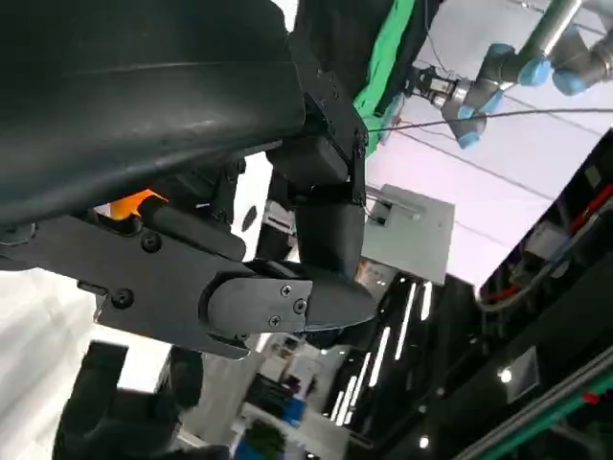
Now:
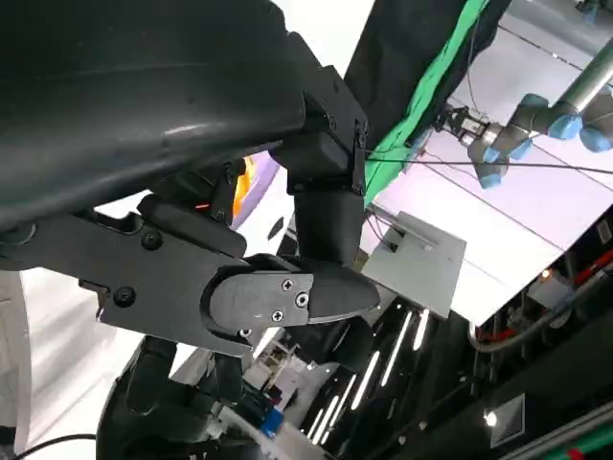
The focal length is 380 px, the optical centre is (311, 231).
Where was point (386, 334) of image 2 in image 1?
[393, 309]
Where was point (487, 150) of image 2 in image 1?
[460, 109]
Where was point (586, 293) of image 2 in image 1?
[582, 239]
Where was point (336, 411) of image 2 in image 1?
[356, 390]
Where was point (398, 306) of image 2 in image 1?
[402, 279]
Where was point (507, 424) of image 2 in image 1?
[521, 378]
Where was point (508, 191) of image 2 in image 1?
[488, 147]
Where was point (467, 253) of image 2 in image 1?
[457, 216]
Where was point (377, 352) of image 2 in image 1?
[387, 327]
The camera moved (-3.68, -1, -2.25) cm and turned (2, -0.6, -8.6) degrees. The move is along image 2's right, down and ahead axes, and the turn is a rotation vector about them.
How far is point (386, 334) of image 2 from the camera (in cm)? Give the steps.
In image 1: (393, 309)
Lens distortion: small
Corrected for the turn = (393, 309) rotated by (-2, 0.6, 8.6) degrees = (384, 335)
Disparity in x = 384 - 386 = -2 px, too small to triangulate
Depth ≈ 613.5 cm
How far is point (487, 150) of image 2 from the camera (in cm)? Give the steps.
In image 1: (460, 109)
Lens distortion: small
Corrected for the turn = (460, 109) rotated by (-2, 0.6, 8.6) degrees = (479, 147)
Disparity in x = 479 - 487 = -8 px, too small to triangulate
Depth ≈ 123.9 cm
